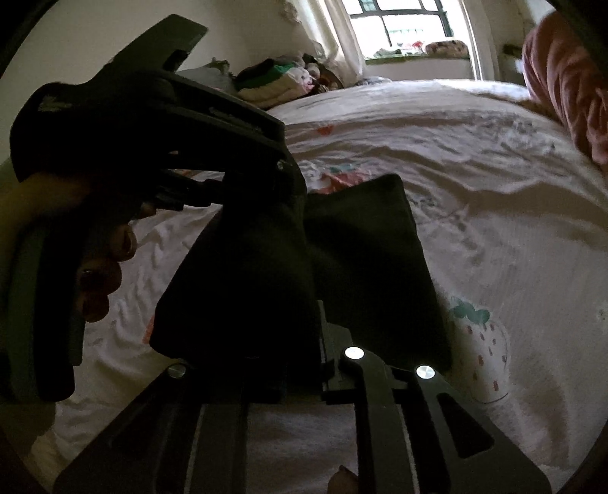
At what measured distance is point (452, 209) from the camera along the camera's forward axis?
0.21 m

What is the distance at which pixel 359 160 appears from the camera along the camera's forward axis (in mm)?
349

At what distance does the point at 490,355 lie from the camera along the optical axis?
0.283ft

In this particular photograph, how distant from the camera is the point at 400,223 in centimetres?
18.0

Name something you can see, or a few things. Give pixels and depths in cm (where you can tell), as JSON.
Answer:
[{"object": "sheet", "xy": [372, 243], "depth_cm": 17.1}, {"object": "window", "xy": [410, 27]}]

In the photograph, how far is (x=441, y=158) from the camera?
0.891ft

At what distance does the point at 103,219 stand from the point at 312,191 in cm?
28.2

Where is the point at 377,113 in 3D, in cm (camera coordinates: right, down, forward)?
(21.4, -38.9, 56.1)

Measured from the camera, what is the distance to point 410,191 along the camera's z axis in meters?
0.25

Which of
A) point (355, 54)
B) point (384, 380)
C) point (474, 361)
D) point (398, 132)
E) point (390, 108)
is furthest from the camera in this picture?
point (355, 54)

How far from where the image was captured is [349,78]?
185.9 cm

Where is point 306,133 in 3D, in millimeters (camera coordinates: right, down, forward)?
(10, -282, 517)

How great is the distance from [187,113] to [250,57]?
2943mm

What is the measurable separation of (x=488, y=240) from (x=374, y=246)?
0.376ft

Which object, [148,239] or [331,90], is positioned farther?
[331,90]

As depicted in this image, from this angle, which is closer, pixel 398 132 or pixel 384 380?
pixel 384 380

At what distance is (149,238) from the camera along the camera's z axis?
1.340 ft

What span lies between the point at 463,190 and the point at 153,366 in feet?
1.23
